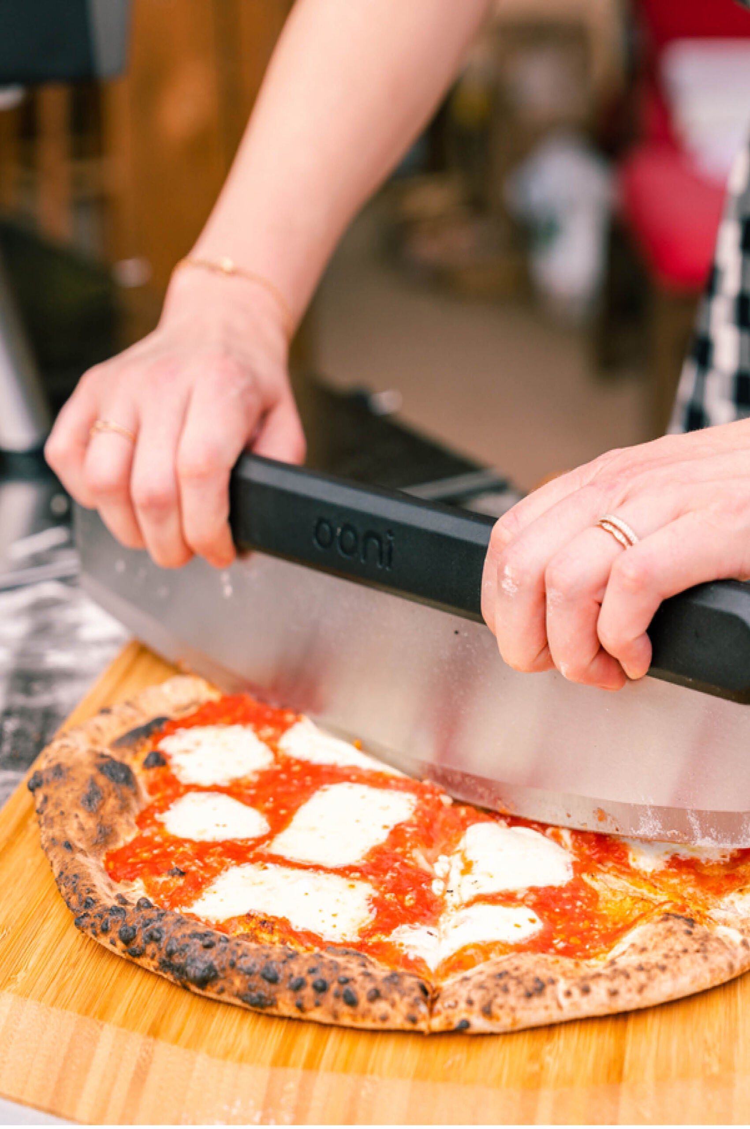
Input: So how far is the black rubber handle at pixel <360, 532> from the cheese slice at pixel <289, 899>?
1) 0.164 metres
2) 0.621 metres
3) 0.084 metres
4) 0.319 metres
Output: 1
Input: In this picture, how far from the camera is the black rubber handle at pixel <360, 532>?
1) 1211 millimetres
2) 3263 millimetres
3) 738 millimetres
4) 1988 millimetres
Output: 3
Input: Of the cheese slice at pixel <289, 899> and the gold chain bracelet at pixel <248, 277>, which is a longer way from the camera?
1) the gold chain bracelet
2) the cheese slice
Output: 1
